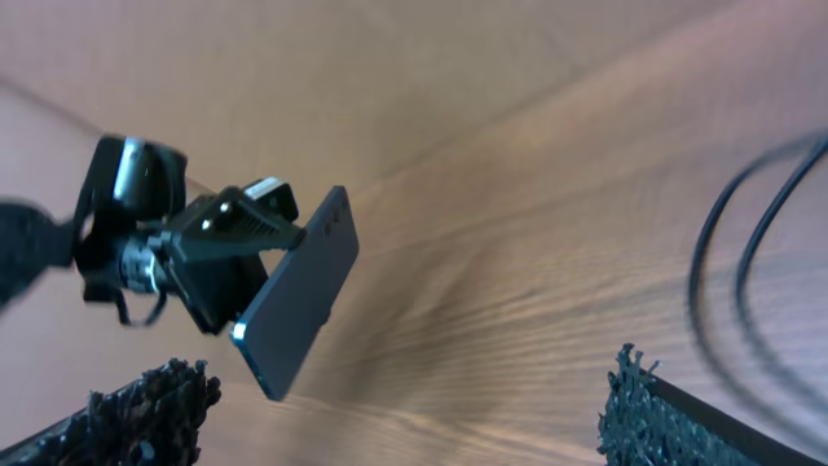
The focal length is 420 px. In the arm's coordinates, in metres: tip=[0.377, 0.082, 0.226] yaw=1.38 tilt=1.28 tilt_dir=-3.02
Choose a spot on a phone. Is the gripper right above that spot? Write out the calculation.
Phone: at (300, 291)
Spot straight below the gripper: below the picture
Gap right in the picture ≈ -0.166 m
Gap up in the picture ≈ 0.126 m
Picture right, in the arm's axes = (cos(yaw), sin(yaw)) = (cos(1.38), sin(1.38)) = (0.190, 0.982)
Picture up, in the arm's axes = (-sin(yaw), cos(yaw)) = (-0.982, 0.190)
Move = gap right × picture right + gap up × picture up = -0.166 × (0.190, 0.982) + 0.126 × (-0.982, 0.190) = (-0.155, -0.139) m
New position = tip + move = (0.377, 0.082) + (-0.155, -0.139) = (0.222, -0.057) m
Length of the move = √((-0.155)² + (-0.139)²) = 0.208 m
Lined up (within 0.02 m)? 0.208 ≥ 0.02, so no
